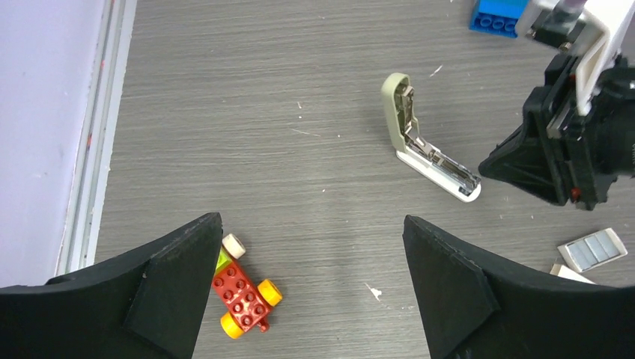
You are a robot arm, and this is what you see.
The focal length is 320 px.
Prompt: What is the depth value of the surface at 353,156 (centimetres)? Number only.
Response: 39.3

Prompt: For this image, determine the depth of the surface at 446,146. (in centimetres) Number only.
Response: 39.1

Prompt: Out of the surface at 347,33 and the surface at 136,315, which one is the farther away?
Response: surface at 347,33

